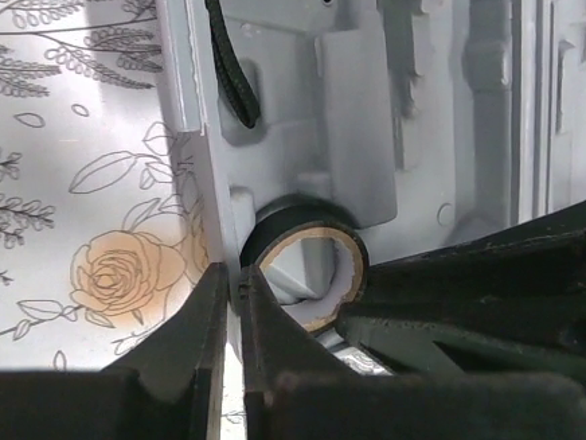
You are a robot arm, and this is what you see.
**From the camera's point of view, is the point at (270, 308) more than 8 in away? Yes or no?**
no

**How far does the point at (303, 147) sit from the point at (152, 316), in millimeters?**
approx. 70 mm

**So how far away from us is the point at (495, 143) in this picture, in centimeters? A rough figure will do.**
approx. 21 cm

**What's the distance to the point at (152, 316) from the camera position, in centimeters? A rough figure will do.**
approx. 16 cm

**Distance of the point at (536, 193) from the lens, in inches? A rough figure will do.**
approx. 8 in

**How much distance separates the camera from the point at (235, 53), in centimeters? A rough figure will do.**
approx. 15 cm

